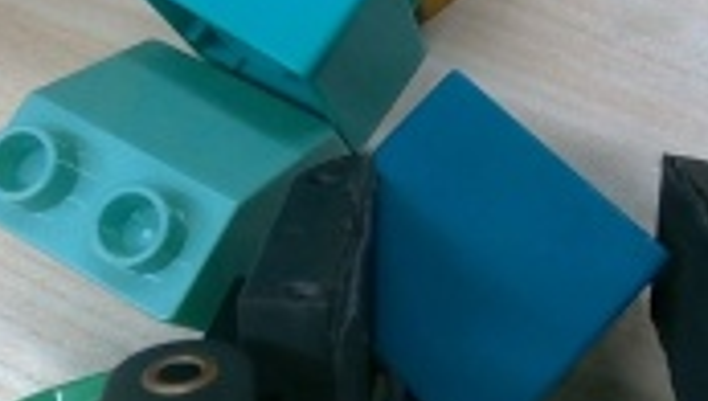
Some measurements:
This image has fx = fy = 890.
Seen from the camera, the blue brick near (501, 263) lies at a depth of 9.0 cm.
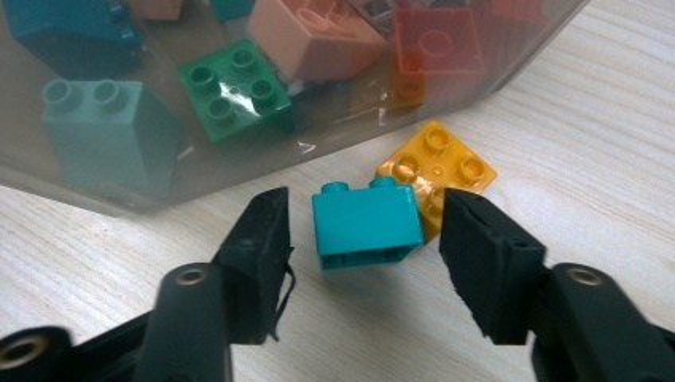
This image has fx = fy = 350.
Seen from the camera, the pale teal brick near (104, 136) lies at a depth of 7.9 cm.
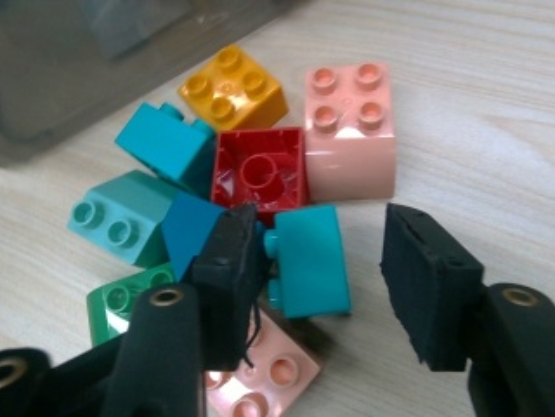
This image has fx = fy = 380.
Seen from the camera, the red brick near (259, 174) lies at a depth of 13.9 cm.
